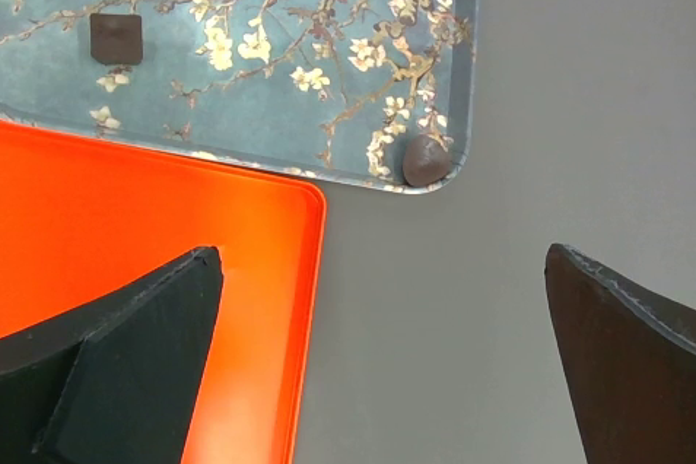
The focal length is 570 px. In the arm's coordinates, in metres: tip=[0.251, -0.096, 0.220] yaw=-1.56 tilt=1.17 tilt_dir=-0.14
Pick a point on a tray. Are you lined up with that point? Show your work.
Tray: pixel (310, 43)
Where the gripper would land if lowered straight down: (270, 306)
Error right in the image ≈ 0.015 m
Error up in the image ≈ 0.168 m
Image right, in the arm's axes = (cos(yaw), sin(yaw)) = (cos(-1.56), sin(-1.56)) = (0.011, -1.000)
Image up, in the arm's axes = (-sin(yaw), cos(yaw)) = (1.000, 0.011)
Move = error right * image right + error up * image up = 0.015 * (0.011, -1.000) + 0.168 * (1.000, 0.011) = (0.168, -0.013) m
Target = tip + move = (0.251, -0.096) + (0.168, -0.013) = (0.419, -0.109) m
Length of the move = sqrt(0.168^2 + (-0.013)^2) = 0.169 m
Lined up (within 0.02 m)? 0.169 >= 0.02, so no
